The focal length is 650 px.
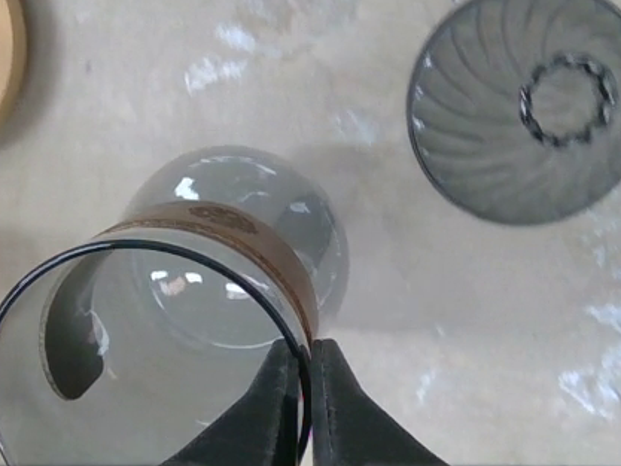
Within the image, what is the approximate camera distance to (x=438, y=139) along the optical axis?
1.006 ft

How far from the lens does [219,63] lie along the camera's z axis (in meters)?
0.322

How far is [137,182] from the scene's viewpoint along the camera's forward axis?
0.338m

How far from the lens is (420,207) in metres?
0.317

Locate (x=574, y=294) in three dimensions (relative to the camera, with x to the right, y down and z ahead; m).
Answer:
(0.128, 0.030, 0.311)

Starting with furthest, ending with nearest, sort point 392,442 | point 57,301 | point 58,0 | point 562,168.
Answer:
point 58,0, point 562,168, point 57,301, point 392,442

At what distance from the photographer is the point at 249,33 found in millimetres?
318

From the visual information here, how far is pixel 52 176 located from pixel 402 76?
0.188m

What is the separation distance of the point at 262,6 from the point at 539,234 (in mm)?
171

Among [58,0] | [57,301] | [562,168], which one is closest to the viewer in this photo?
[57,301]

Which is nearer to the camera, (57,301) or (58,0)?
(57,301)

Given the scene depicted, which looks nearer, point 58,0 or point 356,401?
point 356,401

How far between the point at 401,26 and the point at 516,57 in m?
0.054

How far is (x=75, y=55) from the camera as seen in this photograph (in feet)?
1.094

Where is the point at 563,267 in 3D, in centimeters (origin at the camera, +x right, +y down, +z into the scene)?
(12.2, 1.7, 31.0)

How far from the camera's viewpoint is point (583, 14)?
292mm

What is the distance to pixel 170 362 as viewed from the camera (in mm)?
166

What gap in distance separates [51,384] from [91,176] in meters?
0.210

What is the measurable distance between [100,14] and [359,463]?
307 mm

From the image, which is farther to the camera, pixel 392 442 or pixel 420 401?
pixel 420 401

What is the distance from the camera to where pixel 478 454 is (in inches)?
13.02

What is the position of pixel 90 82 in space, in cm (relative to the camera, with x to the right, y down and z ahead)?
(-11.2, -7.6, 33.4)

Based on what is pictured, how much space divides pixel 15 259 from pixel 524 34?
0.285 meters
